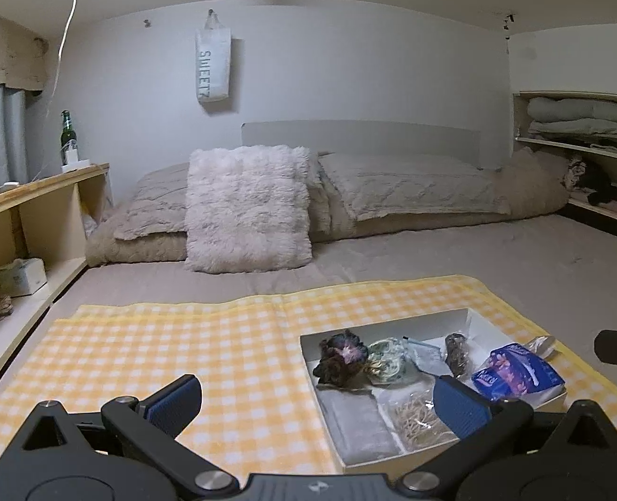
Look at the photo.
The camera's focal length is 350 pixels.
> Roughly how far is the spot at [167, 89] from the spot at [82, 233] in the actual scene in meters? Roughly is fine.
0.66 meters.
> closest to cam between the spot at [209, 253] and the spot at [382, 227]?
The spot at [209, 253].
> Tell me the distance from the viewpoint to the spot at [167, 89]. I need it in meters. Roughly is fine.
1.23 meters.
